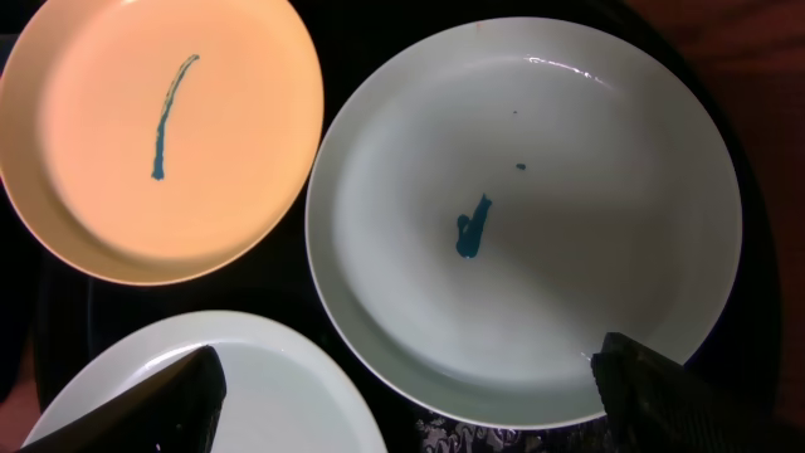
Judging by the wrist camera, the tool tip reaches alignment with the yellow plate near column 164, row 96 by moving up.
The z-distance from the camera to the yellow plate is 9.2 inches.
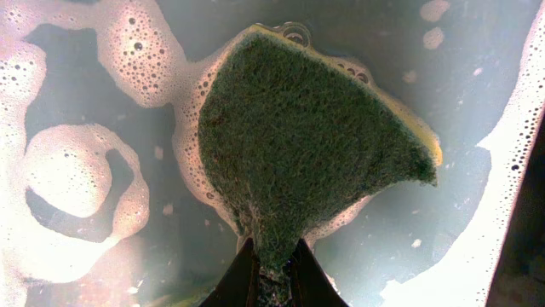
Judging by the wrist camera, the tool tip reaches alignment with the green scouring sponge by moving up.
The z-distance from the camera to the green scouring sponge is 3.2 inches.
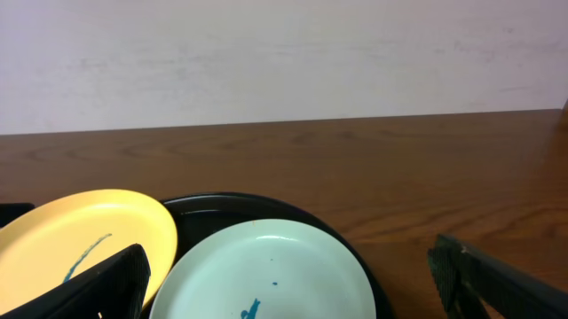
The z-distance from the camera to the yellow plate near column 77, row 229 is 12.5 inches.
